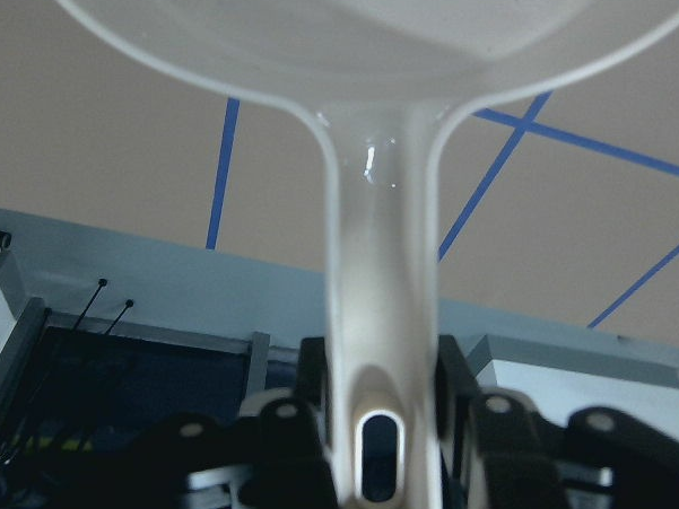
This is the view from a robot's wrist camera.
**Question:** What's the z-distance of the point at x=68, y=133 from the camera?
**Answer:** 453 mm

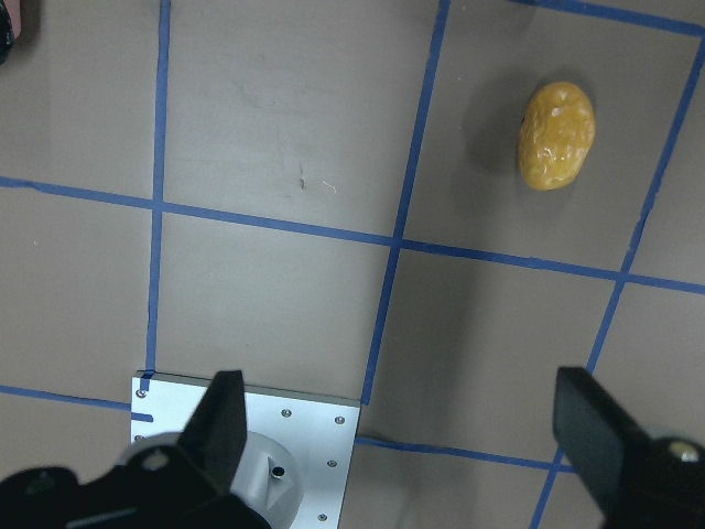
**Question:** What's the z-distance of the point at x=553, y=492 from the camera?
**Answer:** 615 mm

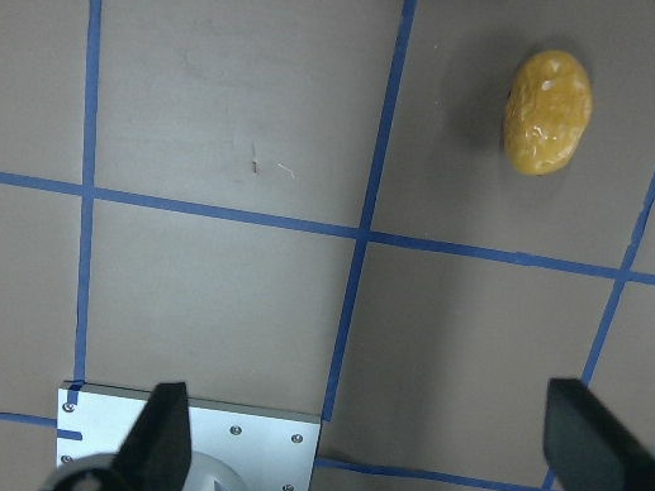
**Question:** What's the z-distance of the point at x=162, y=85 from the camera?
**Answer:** 474 mm

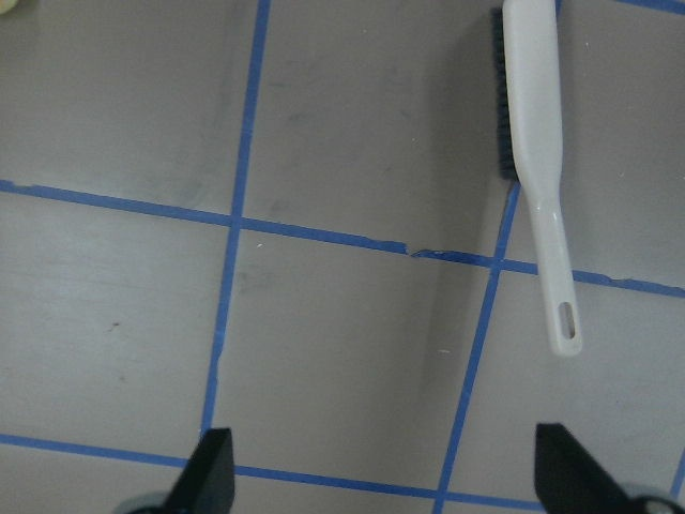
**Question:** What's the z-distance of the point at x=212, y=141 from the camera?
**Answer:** 419 mm

